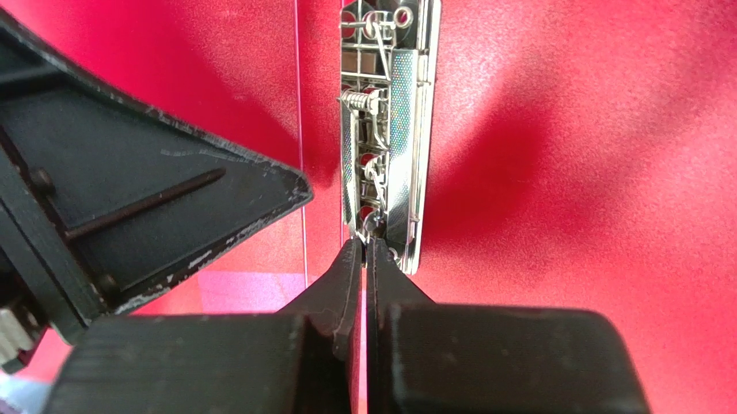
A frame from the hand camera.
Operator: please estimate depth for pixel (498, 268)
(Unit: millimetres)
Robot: 129 millimetres.
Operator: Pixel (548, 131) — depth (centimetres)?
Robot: 10.6 centimetres.
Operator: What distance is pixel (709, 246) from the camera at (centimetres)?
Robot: 10.1 centimetres.
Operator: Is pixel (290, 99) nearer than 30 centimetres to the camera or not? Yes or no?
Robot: Yes.
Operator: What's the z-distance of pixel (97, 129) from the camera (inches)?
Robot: 4.0 inches.
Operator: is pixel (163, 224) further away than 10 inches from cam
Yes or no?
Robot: No.
